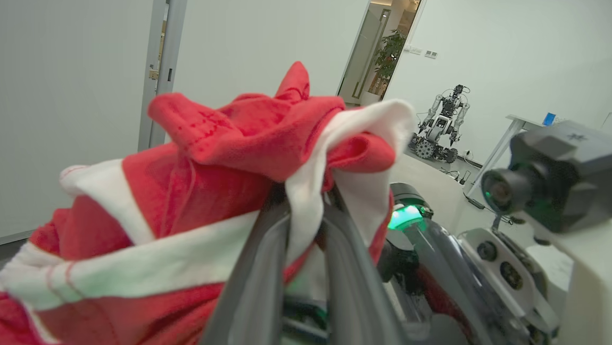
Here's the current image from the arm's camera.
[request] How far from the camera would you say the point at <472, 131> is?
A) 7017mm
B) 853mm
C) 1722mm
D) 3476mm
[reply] D)
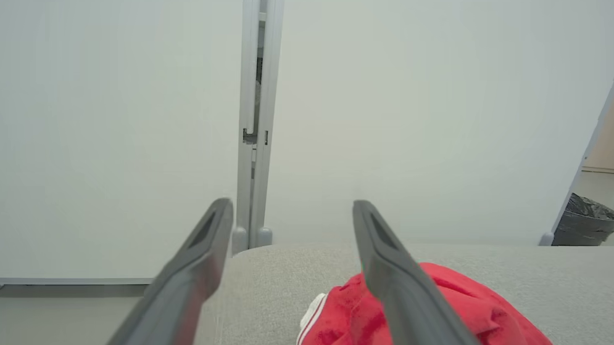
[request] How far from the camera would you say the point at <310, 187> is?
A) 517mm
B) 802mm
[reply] B)
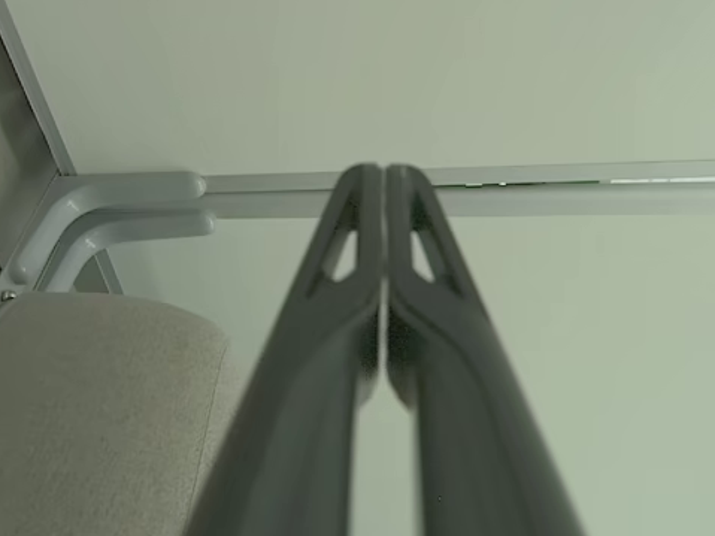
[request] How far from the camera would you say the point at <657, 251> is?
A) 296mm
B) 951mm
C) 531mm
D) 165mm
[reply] B)
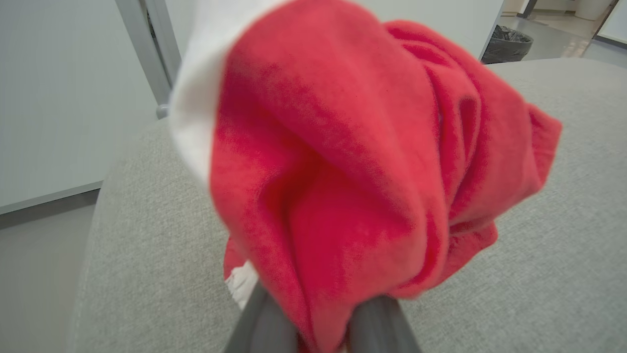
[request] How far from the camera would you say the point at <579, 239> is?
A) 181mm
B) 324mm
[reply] A)
